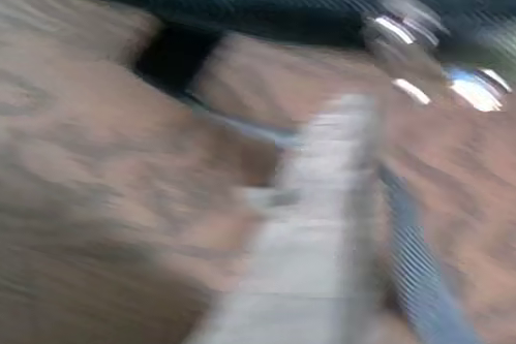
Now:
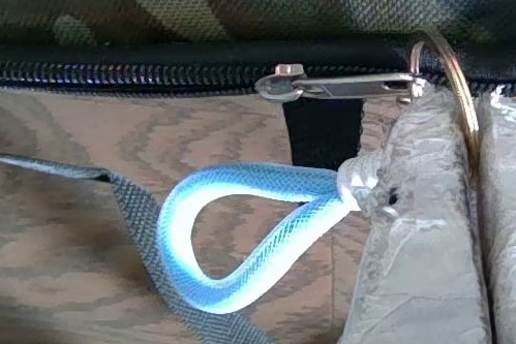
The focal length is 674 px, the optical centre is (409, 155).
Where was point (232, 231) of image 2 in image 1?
[455, 236]
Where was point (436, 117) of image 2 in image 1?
moved
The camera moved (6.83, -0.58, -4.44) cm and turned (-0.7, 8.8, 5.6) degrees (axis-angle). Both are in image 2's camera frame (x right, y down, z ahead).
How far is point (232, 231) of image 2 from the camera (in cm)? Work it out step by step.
In image 1: (455, 236)
Lens distortion: small
Corrected for the turn = (455, 236) rotated by (0.7, -8.8, -5.6) degrees = (359, 228)
Disparity in x = 359 − 232 = 127 px
Pixels from centre = 359 − 409 = -50 px
Depth = (focal length × move right − pixels from centre × move ahead) ÷ disparity = (674 × 6.83 − (-50) × (-4.44)) ÷ 127 = (4603.42 − 222) ÷ 127 = 4381.42 ÷ 127 = 34.5 cm
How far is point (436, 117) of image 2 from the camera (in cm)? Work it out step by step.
In image 1: it moved, so can't triangulate
Estimated depth ≈ 12.3 cm
